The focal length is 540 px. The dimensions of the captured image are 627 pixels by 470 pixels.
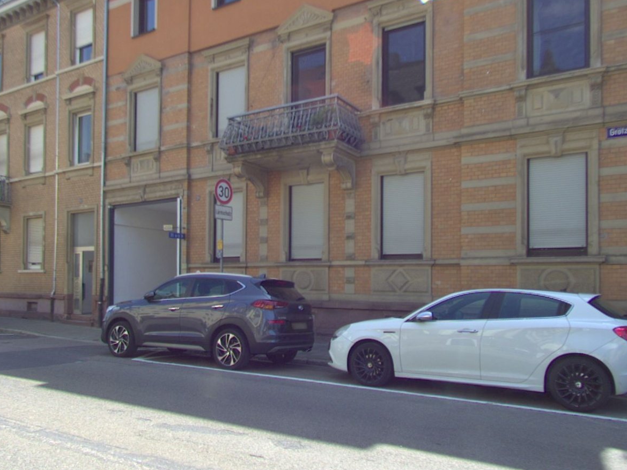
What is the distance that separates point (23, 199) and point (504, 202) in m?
16.1

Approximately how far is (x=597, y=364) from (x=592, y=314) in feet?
1.84

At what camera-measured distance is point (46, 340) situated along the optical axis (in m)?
12.7

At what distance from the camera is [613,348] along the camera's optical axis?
20.8 ft

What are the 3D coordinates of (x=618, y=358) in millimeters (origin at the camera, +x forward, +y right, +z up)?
(6263, 3413, -1359)

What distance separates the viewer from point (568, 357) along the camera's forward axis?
660 centimetres

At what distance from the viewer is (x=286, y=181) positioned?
43.5ft

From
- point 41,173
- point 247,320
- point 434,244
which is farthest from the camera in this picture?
point 41,173

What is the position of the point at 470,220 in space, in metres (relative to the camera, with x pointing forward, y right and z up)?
(10.92, 3.08, 0.27)

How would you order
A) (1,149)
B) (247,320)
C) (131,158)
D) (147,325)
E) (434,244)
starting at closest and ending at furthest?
(247,320), (147,325), (434,244), (131,158), (1,149)

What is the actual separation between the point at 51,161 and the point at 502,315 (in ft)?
53.0

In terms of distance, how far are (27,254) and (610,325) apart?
18176mm

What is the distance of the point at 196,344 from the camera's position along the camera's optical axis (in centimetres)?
919

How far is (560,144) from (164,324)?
789 cm

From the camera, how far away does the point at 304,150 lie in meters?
11.8

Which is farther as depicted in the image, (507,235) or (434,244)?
(434,244)

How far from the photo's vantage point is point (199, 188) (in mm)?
14555

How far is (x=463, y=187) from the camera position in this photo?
11.1m

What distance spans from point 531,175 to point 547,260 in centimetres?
160

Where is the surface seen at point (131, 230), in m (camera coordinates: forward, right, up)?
(16.80, -5.85, 0.13)

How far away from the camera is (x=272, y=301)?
8.77m

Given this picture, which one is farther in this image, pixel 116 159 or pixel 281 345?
pixel 116 159

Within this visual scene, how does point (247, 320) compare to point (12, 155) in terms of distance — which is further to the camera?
point (12, 155)
